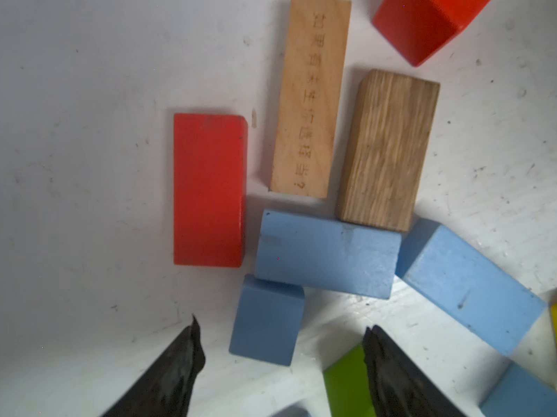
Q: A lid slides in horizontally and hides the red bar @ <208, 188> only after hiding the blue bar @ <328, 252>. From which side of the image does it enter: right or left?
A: Right.
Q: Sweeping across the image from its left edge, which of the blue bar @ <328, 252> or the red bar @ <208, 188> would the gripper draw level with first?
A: The red bar.
